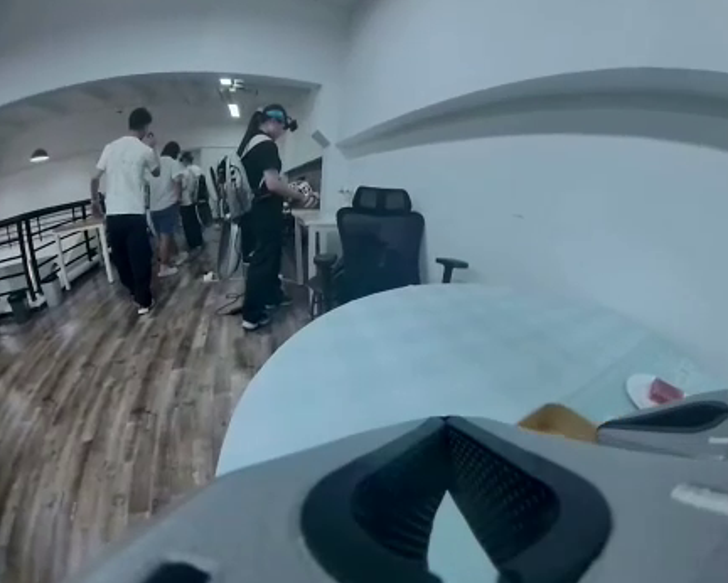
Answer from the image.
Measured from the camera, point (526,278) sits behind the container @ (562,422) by 68.2 centimeters.
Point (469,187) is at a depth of 115.9 centimeters.
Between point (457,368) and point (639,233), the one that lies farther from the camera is point (639,233).
